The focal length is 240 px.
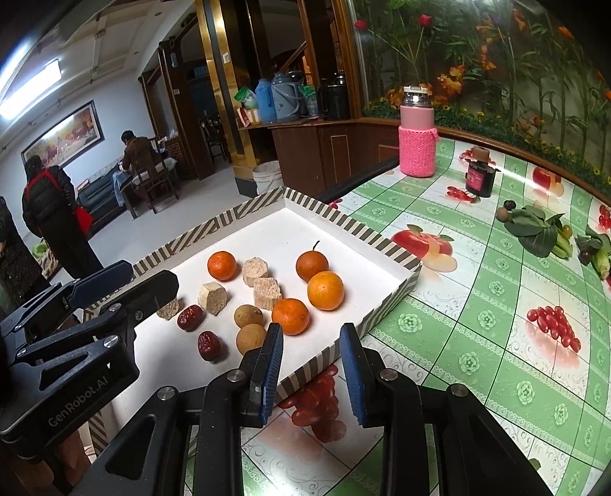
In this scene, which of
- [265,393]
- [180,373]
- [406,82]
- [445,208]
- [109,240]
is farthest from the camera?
[109,240]

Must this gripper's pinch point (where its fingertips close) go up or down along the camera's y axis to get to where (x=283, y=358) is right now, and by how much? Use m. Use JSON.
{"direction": "down", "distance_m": 0.034}

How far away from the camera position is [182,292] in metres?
0.24

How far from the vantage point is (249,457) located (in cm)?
12.7

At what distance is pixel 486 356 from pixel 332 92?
57.32 inches

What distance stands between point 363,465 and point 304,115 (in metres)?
1.71

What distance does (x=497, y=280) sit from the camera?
0.20 meters

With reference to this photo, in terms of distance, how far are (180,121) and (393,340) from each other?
380.0 cm

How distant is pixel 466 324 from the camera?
0.18m

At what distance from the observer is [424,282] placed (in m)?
0.22

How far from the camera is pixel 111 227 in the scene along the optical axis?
9.138ft

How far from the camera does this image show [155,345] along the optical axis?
196mm

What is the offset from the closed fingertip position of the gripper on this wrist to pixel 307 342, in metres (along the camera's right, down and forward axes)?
(-0.001, 0.022, 0.060)

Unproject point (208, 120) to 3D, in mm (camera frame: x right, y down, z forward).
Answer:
(-1811, -2761, 3372)

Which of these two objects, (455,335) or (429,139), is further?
(429,139)

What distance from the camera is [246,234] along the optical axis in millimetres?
305

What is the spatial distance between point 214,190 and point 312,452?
304.3 cm

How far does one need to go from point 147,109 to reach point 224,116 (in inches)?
121.69

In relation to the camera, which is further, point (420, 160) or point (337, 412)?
point (420, 160)

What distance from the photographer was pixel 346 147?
4.285 ft

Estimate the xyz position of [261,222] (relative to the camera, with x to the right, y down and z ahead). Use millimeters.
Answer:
(-65, -69, 322)

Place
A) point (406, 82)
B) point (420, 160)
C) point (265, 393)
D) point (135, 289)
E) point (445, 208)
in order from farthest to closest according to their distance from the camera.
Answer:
point (406, 82) > point (420, 160) > point (445, 208) > point (135, 289) > point (265, 393)

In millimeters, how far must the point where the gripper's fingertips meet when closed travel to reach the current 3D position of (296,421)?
76

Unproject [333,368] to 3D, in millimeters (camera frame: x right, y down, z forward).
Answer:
(21, 76, 173)

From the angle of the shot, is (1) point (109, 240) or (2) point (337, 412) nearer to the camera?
(2) point (337, 412)

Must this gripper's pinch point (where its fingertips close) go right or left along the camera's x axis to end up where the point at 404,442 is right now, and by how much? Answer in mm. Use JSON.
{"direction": "right", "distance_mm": 24}

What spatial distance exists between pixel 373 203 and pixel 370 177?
101 mm
